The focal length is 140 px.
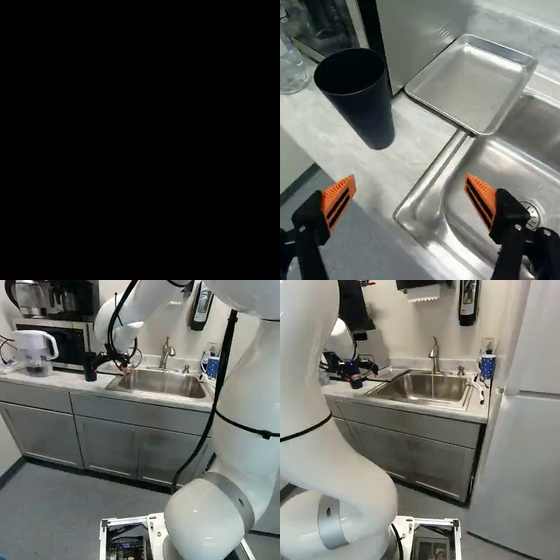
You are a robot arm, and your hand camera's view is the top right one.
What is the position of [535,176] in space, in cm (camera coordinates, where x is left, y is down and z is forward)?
(-38.8, 12.4, 49.0)

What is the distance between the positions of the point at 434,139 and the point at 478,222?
0.31 meters

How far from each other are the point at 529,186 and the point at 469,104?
0.36m

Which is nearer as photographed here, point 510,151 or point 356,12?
point 356,12

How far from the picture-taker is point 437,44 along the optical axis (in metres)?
0.38

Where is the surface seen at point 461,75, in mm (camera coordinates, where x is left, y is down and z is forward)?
(-116, -183, 414)

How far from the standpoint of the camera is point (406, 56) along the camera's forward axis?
0.30m

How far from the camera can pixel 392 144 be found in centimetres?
31.2

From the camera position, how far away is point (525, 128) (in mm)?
453

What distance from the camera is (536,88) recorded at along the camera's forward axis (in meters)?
0.40

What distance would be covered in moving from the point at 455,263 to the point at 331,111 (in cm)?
41.5

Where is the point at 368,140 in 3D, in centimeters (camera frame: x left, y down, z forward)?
(10.0, 0.1, 26.1)

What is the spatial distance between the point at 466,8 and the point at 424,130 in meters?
0.37

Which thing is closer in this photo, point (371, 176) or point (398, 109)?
point (371, 176)

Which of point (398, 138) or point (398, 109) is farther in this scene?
point (398, 109)

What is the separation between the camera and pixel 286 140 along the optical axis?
2.716 feet

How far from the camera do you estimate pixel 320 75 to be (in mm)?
170

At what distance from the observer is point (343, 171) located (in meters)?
0.28

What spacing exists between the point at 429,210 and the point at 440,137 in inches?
6.15

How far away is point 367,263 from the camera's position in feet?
2.78

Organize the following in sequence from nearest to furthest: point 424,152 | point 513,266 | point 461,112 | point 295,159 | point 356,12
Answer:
point 513,266
point 356,12
point 424,152
point 461,112
point 295,159

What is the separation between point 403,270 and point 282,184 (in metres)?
1.10

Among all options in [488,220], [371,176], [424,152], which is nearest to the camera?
[488,220]
